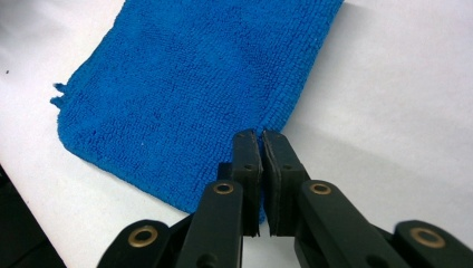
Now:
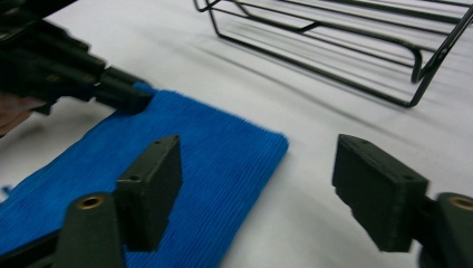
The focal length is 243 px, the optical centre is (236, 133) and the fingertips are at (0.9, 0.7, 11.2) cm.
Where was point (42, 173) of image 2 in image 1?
[88, 67]
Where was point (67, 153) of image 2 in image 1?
[105, 43]
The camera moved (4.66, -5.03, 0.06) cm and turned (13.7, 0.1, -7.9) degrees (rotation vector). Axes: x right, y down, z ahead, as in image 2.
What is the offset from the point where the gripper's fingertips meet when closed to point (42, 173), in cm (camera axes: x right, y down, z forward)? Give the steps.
In image 1: (88, 67)
Lens distortion: small
With the camera's turn undone = (88, 67) rotated by (-13.7, -0.1, 7.9) degrees = (100, 108)
Shift in y = 108 − 173 = -65 px
Pixels from centre = 108 − 133 = -25 px
Depth = (focal length × move down − pixels from centre × move ahead) / shift = (243 × (-5.03) − (-25) × 0.06) / (-65) = (-1222.29 − (-1.5)) / (-65) = -1220.79 / (-65) = 18.8 cm
Right of the camera = (x − centre x) × depth / focal length = (42 − 236) × 18.8 / 243 = -15.0 cm
Down from the camera = (y − centre y) × depth / focal length = (173 − 133) × 18.8 / 243 = 3.1 cm
Offset = (right, down, depth) − fingertips = (-15.0, 3.1, 18.8) − (0.9, 0.7, 11.2) = (-15.9, 2.4, 7.6) cm
Between the fingers? no
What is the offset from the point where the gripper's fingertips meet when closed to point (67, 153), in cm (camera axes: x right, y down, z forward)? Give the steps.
In image 1: (105, 43)
Lens distortion: small
With the camera's turn undone = (105, 43) rotated by (-13.7, -0.1, 7.9) degrees = (122, 89)
Shift in y = 89 − 153 = -64 px
Pixels from centre = 89 − 133 = -44 px
Depth = (focal length × move down − pixels from centre × move ahead) / shift = (243 × (-5.03) − (-44) × 0.06) / (-64) = (-1222.29 − (-2.64)) / (-64) = -1219.65 / (-64) = 19.1 cm
Right of the camera = (x − centre x) × depth / focal length = (67 − 236) × 19.1 / 243 = -13.3 cm
Down from the camera = (y − centre y) × depth / focal length = (153 − 133) × 19.1 / 243 = 1.6 cm
Offset = (right, down, depth) − fingertips = (-13.3, 1.6, 19.1) − (0.9, 0.7, 11.2) = (-14.2, 0.9, 7.9) cm
Between the fingers? no
